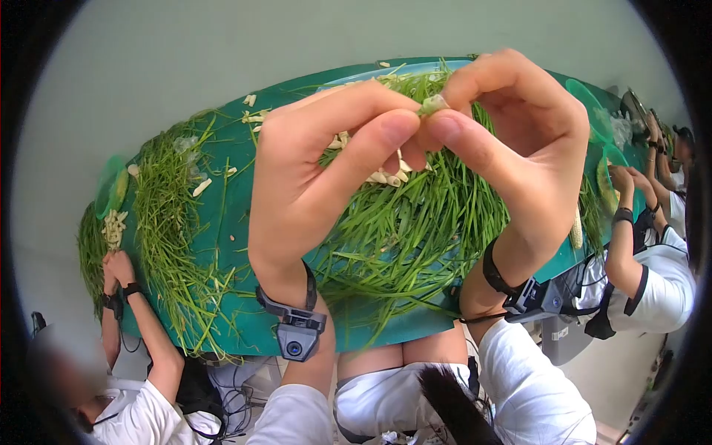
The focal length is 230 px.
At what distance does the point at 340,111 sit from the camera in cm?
8.2

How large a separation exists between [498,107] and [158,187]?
61.1 cm

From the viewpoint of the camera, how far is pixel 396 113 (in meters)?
0.082

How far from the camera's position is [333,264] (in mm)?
359

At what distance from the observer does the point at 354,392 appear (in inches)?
15.24

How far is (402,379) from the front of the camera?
15.80 inches

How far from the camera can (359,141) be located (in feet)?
0.288

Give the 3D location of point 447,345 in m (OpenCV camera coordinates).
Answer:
(0.214, 0.304, 0.446)

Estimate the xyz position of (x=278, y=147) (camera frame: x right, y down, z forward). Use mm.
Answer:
(-31, -28, 82)

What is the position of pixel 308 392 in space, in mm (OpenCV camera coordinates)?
(-54, 193, 192)

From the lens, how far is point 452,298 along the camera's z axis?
0.330 metres

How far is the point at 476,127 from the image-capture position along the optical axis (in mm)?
78

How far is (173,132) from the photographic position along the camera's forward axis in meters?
0.475
